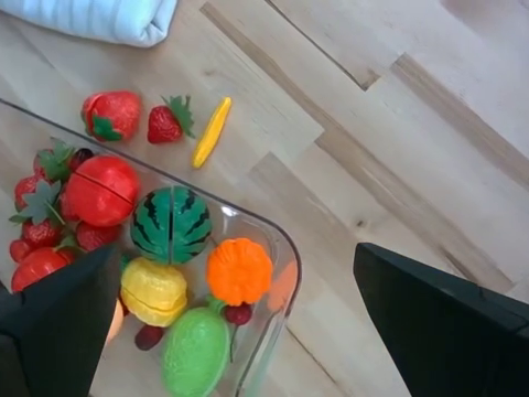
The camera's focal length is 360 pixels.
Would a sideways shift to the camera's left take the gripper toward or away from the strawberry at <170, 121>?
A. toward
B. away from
A.
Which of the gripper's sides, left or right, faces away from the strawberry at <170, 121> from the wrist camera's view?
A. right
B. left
A.
